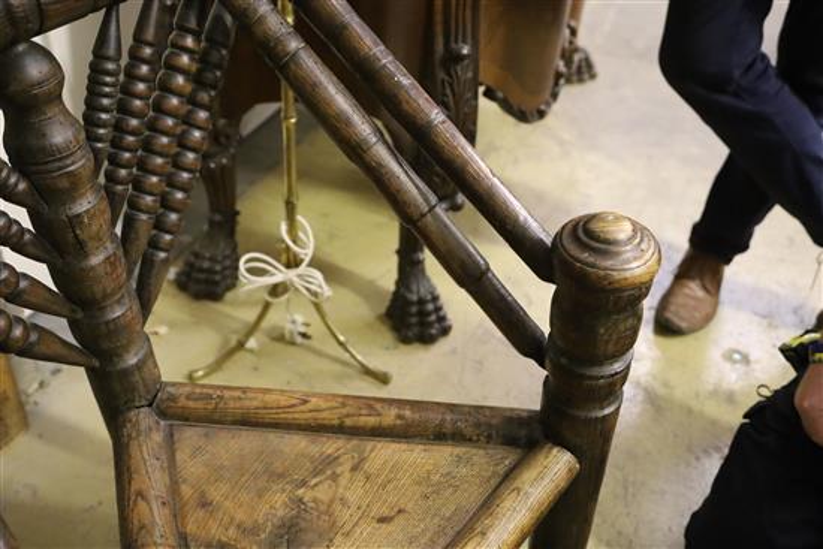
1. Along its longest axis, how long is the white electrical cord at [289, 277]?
0.16m
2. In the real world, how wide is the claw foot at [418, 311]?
0.09m
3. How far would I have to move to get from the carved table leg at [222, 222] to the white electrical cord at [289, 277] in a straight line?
0.19m
